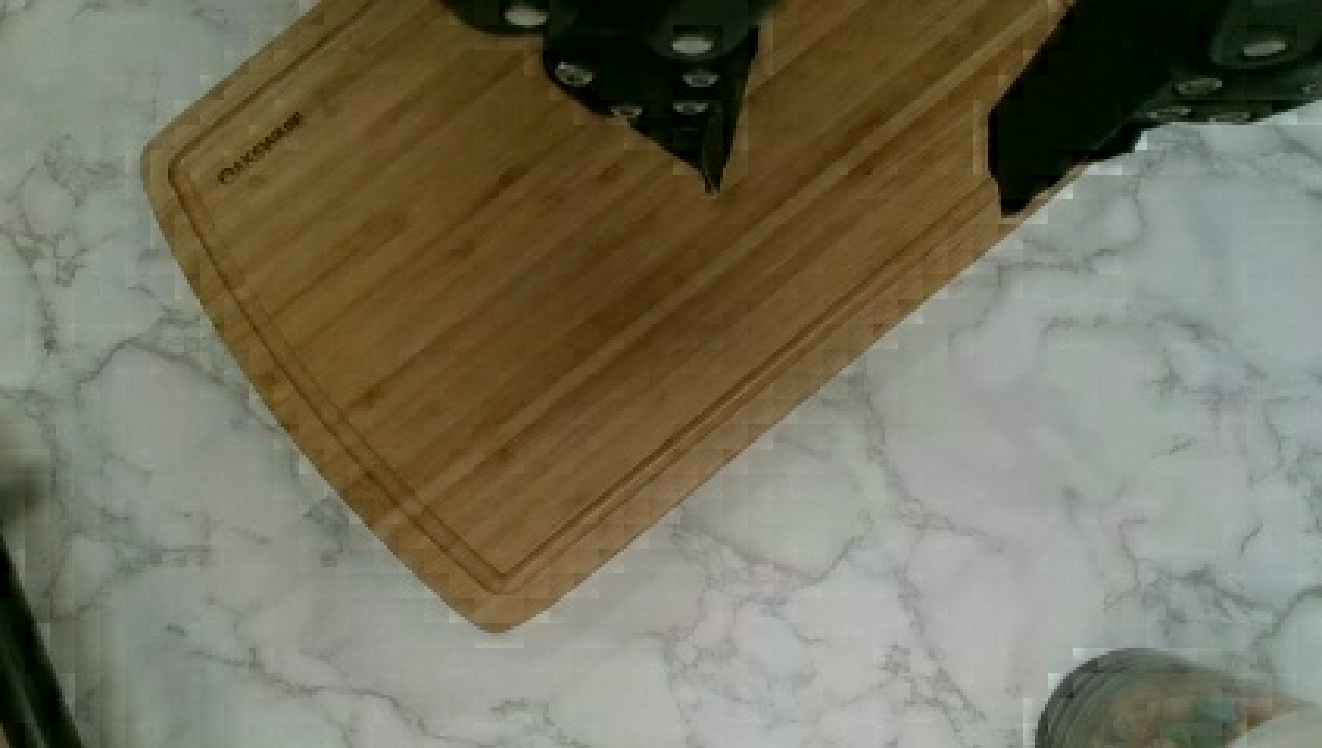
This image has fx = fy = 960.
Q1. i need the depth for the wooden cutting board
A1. 44.1 centimeters.

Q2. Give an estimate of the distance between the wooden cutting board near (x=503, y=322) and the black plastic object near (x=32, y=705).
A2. 23.3 centimeters.

